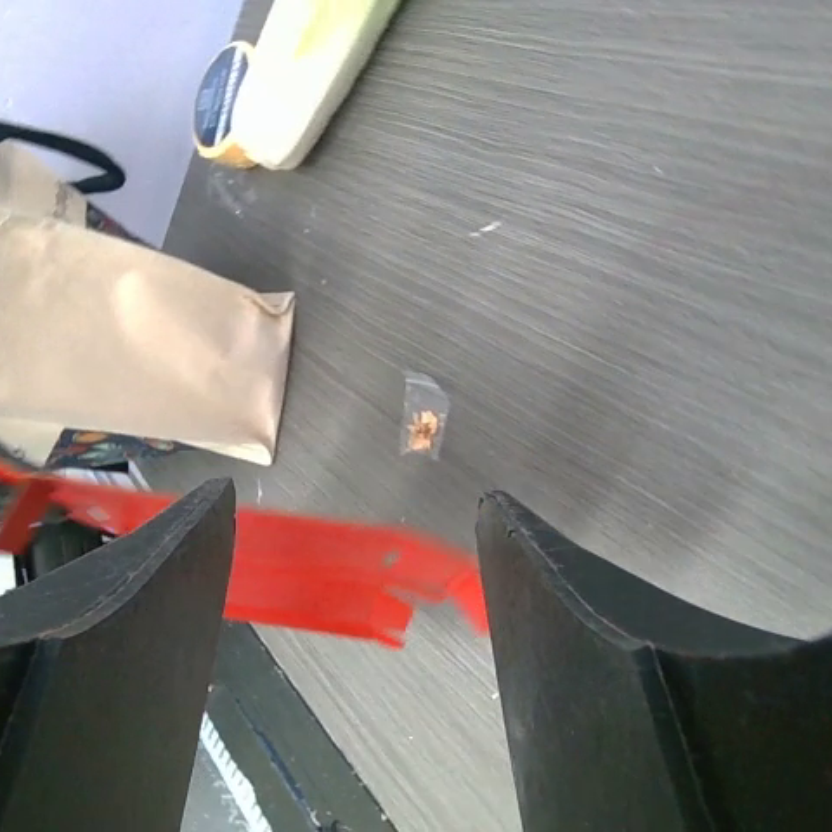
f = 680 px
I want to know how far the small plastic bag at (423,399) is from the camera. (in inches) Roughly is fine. 18 inches
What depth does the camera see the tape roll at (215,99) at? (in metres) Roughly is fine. 0.63 metres
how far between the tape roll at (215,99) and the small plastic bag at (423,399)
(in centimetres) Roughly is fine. 37 centimetres
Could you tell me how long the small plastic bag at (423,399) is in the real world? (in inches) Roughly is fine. 2 inches
